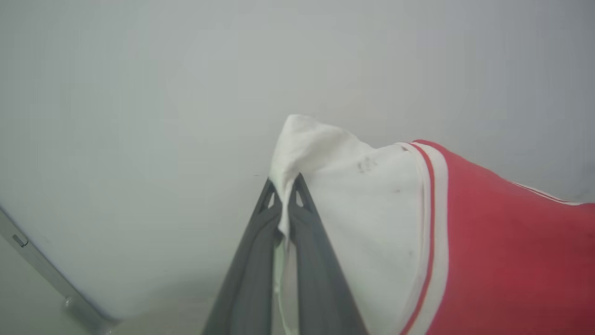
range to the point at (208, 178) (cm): 39.0
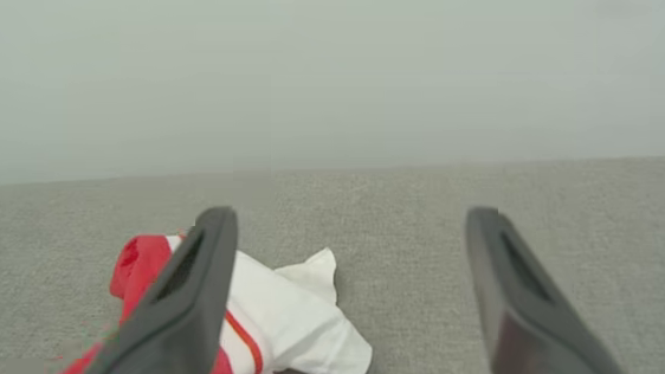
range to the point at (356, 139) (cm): 62.8
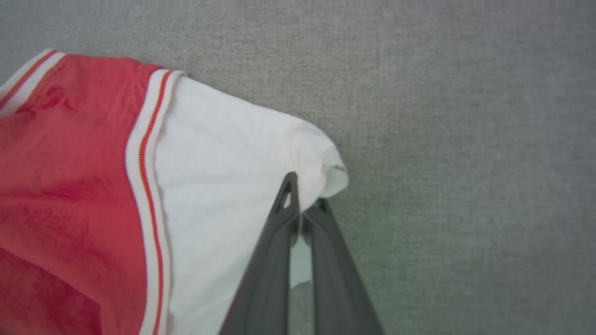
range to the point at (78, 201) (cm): 13.3
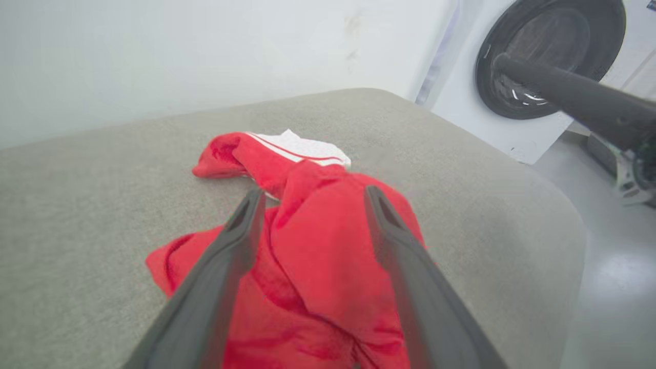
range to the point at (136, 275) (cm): 16.3
